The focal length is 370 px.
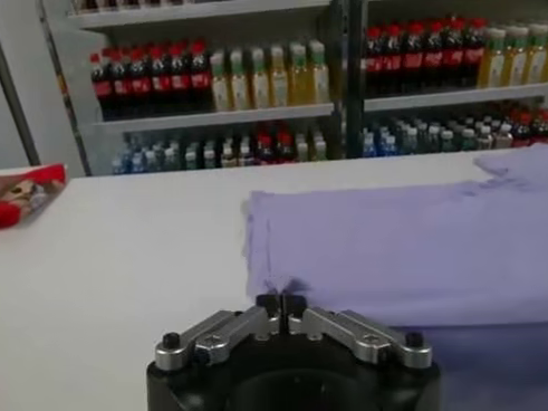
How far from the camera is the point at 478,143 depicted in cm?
142.9

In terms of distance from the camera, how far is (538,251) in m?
0.38

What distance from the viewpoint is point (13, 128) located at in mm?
1928

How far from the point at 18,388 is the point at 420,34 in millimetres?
1449

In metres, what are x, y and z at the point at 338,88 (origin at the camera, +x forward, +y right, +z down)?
(1.268, 0.219, -0.396)

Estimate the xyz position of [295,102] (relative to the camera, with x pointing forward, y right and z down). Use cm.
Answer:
(136.5, 7.6, -37.9)

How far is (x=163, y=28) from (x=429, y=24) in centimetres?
100.9

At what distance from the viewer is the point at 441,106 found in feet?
5.25

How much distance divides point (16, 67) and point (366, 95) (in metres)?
1.75

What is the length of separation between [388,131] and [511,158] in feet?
3.22

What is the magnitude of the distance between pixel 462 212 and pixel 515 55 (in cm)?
119.2

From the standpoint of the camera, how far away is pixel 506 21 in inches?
59.75

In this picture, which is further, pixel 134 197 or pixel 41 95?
pixel 41 95

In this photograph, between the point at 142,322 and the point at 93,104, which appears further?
the point at 93,104

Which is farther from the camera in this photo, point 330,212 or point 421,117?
point 421,117

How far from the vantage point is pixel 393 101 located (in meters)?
1.33

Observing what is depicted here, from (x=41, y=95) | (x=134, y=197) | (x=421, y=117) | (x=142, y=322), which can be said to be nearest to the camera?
(x=142, y=322)

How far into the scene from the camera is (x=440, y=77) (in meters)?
1.36

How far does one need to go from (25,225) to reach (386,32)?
50.34 inches

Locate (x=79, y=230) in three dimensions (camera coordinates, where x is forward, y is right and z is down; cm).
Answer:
(47.2, -25.7, 3.3)

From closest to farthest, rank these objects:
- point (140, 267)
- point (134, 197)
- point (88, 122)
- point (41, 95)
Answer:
point (140, 267), point (134, 197), point (88, 122), point (41, 95)

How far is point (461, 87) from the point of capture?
4.481 feet

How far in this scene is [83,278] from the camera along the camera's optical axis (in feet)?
1.25
